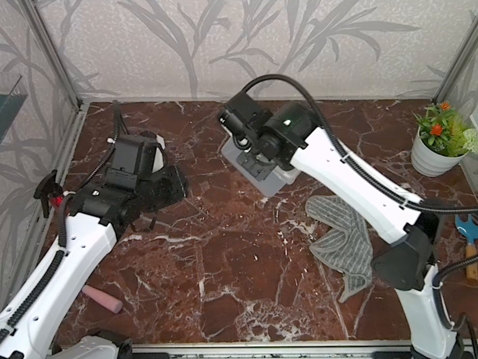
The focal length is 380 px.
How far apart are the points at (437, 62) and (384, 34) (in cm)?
21.2
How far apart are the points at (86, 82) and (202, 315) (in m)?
0.792
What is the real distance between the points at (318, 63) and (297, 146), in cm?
69.7
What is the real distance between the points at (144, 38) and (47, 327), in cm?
82.9
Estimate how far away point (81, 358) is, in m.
0.559
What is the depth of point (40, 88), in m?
1.082
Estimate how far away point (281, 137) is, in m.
0.536
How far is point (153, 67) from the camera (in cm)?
117.2
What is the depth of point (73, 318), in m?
0.821
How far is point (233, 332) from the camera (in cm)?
80.1
